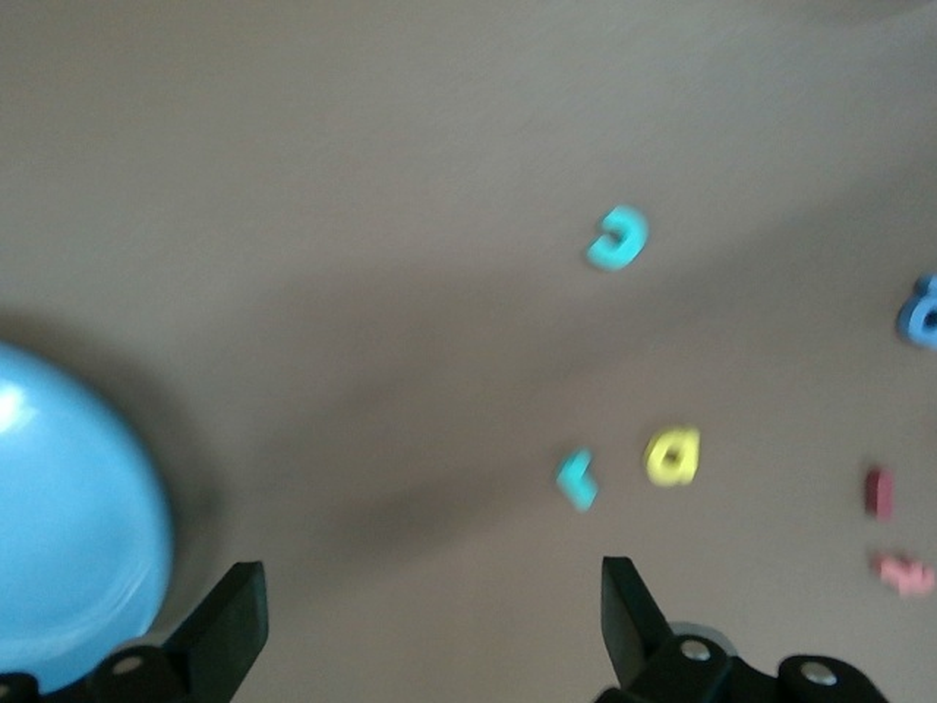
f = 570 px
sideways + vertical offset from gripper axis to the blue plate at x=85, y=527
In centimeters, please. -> Left 18.7 centimeters; down 3.5 centimeters.
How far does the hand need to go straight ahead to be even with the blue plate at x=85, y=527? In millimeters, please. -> 119 millimeters.
